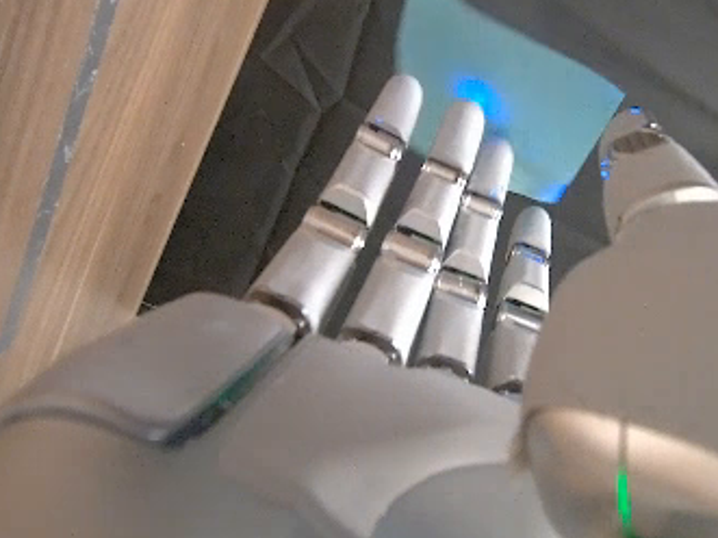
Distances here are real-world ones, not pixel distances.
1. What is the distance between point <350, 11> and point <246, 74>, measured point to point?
5.5 inches.
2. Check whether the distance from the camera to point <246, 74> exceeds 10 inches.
Yep.
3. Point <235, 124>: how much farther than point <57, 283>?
6.1 inches.
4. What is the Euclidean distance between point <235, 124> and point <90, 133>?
10.1 inches.
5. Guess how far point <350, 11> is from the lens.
21.2 inches.
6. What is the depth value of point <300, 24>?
21.8 inches.
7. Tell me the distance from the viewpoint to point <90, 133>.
15.0 inches.
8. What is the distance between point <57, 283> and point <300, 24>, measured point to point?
12.9 inches.
